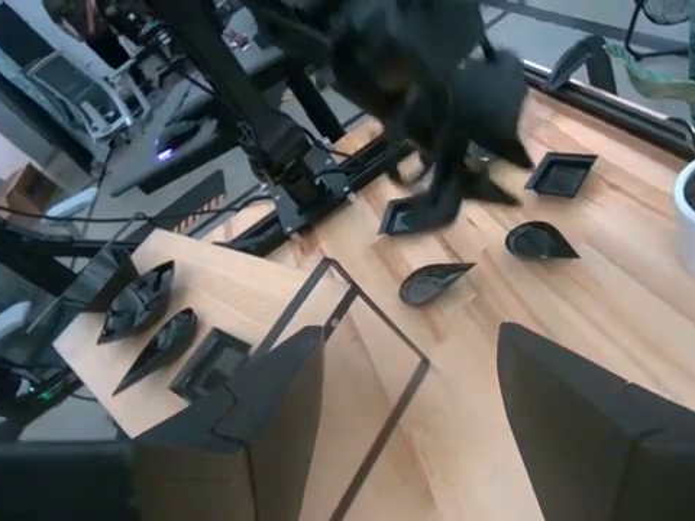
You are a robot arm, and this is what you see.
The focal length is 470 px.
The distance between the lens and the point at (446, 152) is 37.8cm.
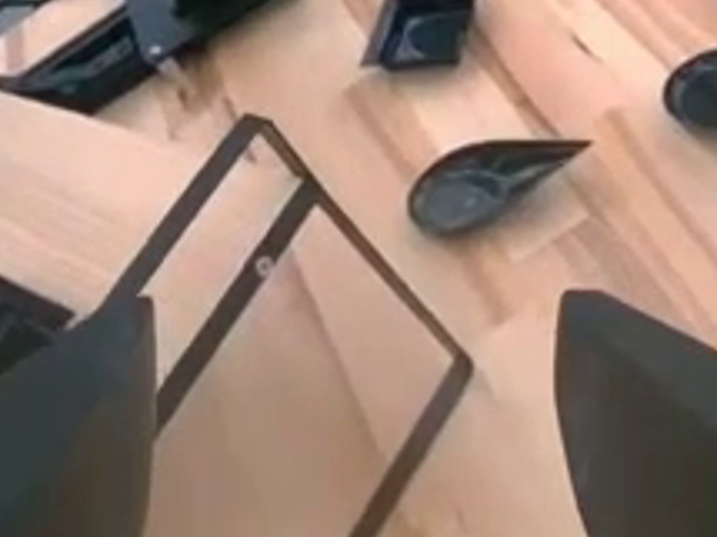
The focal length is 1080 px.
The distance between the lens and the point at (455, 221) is 52.5cm.
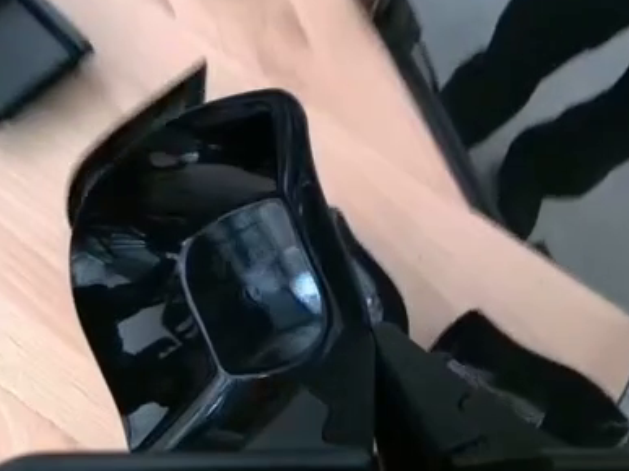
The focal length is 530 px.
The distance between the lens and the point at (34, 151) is 26.1cm.
